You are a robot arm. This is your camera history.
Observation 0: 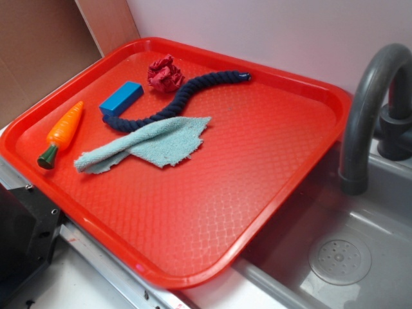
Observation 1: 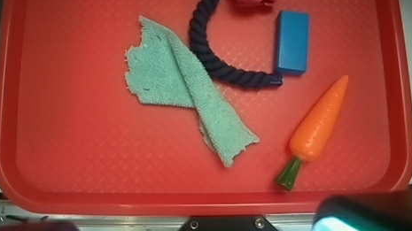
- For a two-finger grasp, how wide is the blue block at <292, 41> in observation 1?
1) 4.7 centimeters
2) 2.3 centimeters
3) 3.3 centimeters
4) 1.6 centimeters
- 3) 3.3 centimeters
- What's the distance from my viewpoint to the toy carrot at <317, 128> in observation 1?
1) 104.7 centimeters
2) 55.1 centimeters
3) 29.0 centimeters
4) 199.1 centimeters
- 3) 29.0 centimeters
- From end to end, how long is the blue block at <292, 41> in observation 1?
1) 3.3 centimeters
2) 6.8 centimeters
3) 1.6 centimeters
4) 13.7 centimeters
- 2) 6.8 centimeters
